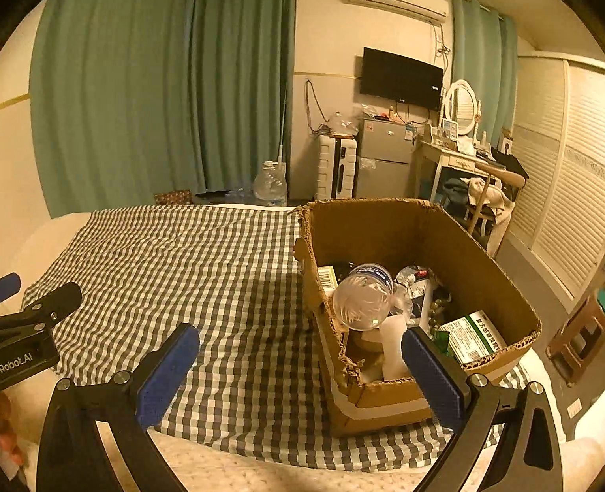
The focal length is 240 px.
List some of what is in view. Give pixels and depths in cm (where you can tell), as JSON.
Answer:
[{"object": "wooden stool", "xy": [578, 338]}, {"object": "green checked cloth", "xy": [207, 263], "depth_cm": 45.9}, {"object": "clear plastic bottle", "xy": [363, 297]}, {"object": "open cardboard box", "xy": [472, 244], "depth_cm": 28.9}]

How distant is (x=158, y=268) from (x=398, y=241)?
1.525ft

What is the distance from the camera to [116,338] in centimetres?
29.6

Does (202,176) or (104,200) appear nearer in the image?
(104,200)

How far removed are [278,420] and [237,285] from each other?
24.2cm

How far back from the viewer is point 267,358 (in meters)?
0.302

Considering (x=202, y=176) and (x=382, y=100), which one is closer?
(x=382, y=100)

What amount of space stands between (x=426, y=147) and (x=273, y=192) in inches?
50.63

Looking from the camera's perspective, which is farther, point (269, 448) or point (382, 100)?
point (382, 100)

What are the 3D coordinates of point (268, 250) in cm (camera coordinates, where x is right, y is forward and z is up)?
(-6.9, 49.7, -1.0)

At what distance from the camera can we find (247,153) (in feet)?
6.741

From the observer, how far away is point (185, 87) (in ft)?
5.225

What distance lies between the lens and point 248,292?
0.402 m

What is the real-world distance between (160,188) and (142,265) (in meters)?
1.469

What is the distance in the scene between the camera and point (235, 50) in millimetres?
1524

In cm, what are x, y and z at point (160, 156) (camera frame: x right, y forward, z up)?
(-106.5, 152.0, 68.1)

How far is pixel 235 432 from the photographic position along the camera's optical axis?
0.698 feet

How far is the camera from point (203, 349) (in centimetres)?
30.6
